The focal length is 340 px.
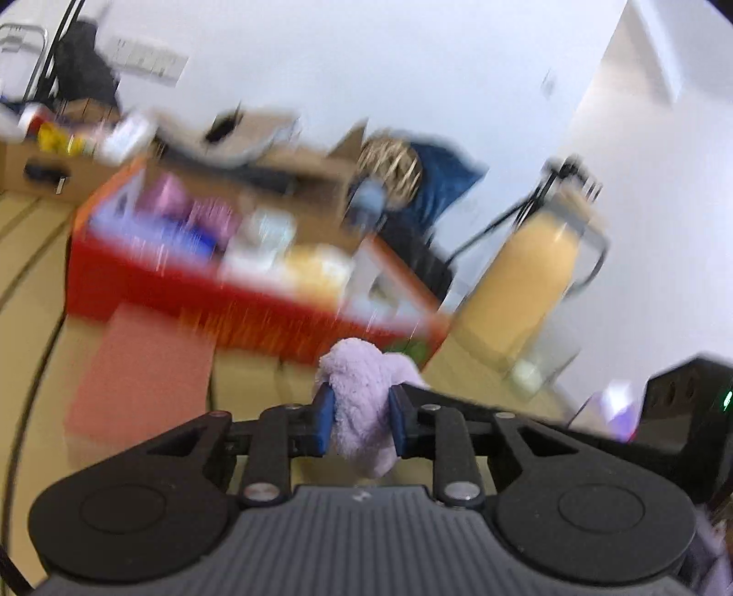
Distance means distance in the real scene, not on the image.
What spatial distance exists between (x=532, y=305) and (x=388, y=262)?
25.4 cm

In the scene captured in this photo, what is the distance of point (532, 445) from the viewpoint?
0.268 feet

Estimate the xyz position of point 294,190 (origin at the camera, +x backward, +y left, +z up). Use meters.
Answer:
(-0.594, 0.125, 0.216)

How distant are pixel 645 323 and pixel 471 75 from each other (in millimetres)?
1585

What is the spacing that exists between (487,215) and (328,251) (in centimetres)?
102.6

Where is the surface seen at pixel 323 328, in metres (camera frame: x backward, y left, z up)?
(-0.254, 0.030, -0.015)

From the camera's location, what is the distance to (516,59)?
3.023ft

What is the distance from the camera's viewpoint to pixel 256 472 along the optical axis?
65mm

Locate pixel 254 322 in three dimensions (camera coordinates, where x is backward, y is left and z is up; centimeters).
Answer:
(-22.8, 7.5, -0.9)

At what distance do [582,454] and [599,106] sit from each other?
266.9 centimetres

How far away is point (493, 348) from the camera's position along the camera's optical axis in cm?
53.0

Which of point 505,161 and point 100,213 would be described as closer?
point 100,213

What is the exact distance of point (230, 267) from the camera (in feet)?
0.859

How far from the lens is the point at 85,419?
10.9 cm

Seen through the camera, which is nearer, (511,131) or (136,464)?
(136,464)

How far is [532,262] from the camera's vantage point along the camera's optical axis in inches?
19.10

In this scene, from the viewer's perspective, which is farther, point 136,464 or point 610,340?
point 610,340

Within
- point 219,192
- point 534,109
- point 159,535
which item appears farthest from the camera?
point 534,109

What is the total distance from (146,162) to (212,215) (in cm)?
10.8

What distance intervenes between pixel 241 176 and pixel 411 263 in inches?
12.06

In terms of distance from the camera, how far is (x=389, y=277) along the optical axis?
0.412 meters

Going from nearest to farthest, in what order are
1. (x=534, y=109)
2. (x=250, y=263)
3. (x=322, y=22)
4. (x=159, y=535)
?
(x=159, y=535), (x=250, y=263), (x=322, y=22), (x=534, y=109)

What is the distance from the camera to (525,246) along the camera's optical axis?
1.624ft
